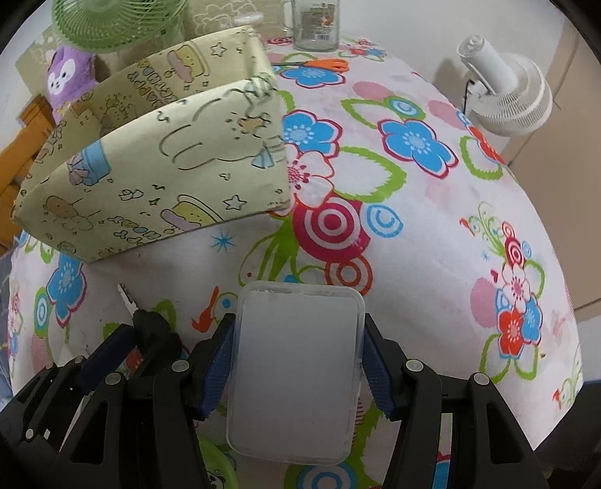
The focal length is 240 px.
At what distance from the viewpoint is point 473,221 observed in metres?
0.16

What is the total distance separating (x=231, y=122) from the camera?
9.2 cm

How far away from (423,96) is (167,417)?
374mm

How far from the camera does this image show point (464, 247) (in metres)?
0.15

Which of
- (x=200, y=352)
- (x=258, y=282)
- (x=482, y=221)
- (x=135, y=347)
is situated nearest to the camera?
(x=200, y=352)

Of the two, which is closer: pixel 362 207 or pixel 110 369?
pixel 110 369

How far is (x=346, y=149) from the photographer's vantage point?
0.638 ft

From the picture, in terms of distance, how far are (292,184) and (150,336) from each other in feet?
0.48

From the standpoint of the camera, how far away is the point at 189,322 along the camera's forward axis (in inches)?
5.41

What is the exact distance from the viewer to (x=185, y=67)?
0.16 m

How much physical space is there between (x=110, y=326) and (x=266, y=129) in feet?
0.58

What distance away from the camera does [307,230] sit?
0.531ft

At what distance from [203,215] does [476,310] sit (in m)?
0.20

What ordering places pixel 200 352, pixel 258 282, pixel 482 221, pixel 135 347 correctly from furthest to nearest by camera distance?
pixel 482 221, pixel 135 347, pixel 258 282, pixel 200 352

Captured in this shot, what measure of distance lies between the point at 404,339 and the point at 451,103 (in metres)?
0.32

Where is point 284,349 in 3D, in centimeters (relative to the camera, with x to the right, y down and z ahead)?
(-0.7, 4.4, 9.5)

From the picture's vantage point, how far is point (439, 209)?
0.546ft

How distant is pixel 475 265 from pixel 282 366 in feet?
0.50

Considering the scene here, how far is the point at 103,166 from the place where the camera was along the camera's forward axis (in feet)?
0.27

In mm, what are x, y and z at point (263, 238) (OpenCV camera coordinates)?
(-25, -4, 160)

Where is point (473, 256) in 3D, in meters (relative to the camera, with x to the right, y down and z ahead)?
(0.132, 0.007, 0.148)

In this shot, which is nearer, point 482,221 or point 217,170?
point 217,170

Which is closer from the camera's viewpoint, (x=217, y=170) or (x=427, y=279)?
(x=217, y=170)
